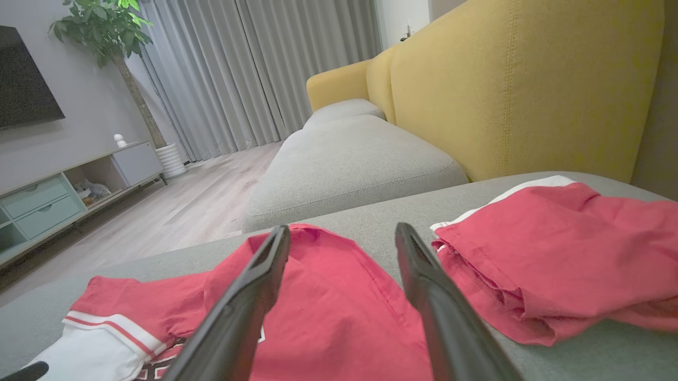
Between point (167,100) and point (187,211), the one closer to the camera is point (187,211).
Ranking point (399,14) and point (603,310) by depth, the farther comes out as point (399,14).
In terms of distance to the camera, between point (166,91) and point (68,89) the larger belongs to point (166,91).
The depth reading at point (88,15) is 2.17 metres.
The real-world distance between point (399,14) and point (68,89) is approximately 2.94 metres.
